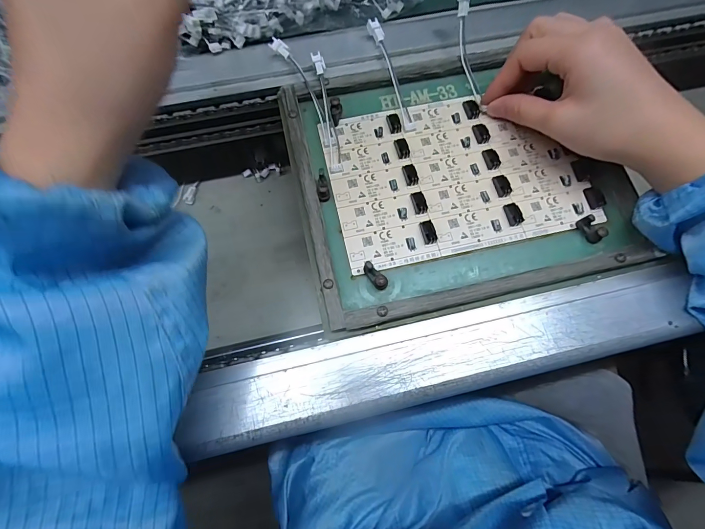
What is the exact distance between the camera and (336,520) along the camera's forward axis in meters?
0.366

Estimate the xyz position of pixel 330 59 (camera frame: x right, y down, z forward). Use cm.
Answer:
(-1.8, -17.3, 29.1)

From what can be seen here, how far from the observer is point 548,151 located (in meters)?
0.274

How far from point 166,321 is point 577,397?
19.74 inches

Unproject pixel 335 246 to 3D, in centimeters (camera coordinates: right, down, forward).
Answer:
(-1.2, -1.3, 25.1)

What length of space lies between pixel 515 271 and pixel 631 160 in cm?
10.0

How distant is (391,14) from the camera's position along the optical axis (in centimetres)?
31.0

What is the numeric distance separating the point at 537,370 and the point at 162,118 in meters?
0.337

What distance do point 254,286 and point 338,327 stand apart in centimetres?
15.7

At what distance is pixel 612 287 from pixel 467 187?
12.2cm

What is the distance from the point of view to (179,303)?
0.162m

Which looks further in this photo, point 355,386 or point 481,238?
point 481,238

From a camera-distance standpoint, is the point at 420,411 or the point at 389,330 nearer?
the point at 389,330

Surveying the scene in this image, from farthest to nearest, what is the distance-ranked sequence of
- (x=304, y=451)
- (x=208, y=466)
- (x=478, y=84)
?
(x=208, y=466), (x=304, y=451), (x=478, y=84)

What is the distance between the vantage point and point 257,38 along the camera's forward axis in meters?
0.295

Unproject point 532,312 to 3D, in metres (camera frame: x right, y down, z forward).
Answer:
(0.119, 0.032, 0.230)

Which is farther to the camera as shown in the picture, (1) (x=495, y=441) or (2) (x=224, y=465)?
(2) (x=224, y=465)

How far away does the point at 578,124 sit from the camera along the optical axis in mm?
228

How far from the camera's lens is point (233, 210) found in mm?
371

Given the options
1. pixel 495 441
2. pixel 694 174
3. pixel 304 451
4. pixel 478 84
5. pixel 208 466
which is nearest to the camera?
pixel 694 174

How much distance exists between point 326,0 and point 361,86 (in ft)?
0.293

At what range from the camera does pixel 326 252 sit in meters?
0.239

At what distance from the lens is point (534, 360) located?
8.68 inches
